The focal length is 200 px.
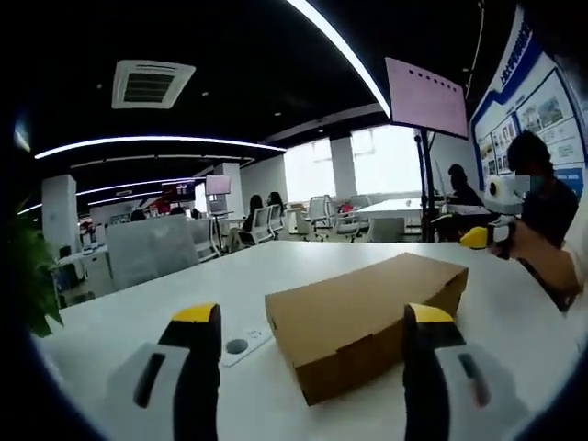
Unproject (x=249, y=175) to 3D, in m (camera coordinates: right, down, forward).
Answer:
(-1.878, -1.513, 5.836)

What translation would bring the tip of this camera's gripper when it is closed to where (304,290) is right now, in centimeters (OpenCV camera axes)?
(-0.3, 5.1, 15.2)

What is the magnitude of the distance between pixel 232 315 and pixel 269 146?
5340 mm

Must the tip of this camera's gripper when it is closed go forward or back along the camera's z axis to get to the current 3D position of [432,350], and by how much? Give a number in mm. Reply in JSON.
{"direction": "back", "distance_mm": 72}

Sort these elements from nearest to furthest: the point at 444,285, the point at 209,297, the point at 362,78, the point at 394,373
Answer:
the point at 394,373 → the point at 444,285 → the point at 209,297 → the point at 362,78

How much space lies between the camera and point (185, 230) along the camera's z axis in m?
0.791

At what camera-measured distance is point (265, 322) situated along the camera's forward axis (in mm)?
337

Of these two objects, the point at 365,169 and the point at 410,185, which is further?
the point at 365,169

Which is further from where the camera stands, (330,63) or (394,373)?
(330,63)

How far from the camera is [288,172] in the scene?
227.11 inches

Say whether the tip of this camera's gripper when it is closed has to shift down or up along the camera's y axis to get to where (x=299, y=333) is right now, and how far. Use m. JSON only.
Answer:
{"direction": "down", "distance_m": 0.065}

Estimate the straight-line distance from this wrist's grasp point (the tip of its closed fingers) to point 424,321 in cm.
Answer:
7.8

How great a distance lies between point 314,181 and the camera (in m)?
5.447

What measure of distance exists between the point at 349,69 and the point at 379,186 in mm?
3038

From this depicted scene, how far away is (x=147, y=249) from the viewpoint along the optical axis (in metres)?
0.613

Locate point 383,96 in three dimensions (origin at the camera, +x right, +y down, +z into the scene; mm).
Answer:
(1259, -2124, 2564)

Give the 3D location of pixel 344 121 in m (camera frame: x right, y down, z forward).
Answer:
(0.935, -2.588, 4.435)

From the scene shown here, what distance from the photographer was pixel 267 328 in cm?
31.9

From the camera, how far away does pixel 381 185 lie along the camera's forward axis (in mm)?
4600

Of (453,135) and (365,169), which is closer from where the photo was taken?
(453,135)

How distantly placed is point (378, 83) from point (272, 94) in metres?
1.792

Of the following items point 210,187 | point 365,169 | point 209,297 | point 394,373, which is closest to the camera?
point 394,373

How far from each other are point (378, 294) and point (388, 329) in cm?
7.0

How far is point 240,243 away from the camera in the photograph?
3047mm

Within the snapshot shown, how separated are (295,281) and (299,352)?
1.261ft

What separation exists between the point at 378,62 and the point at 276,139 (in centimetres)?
341.3

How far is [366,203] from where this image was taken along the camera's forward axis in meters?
4.107
